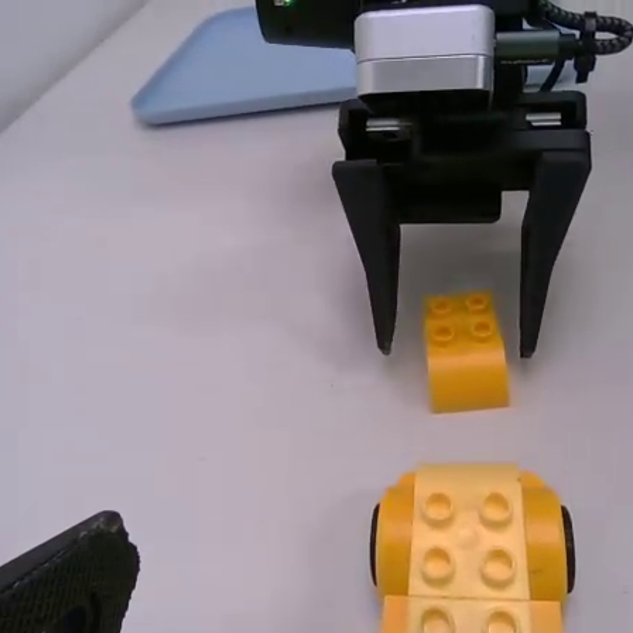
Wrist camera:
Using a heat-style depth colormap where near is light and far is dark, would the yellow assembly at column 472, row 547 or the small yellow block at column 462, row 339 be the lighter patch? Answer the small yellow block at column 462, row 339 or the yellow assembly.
the yellow assembly
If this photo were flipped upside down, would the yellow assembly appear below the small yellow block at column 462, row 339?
no
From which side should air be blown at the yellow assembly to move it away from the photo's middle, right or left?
left
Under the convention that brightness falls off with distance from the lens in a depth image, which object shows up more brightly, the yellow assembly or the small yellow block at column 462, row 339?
the yellow assembly
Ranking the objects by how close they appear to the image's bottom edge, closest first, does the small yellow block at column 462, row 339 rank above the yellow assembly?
no
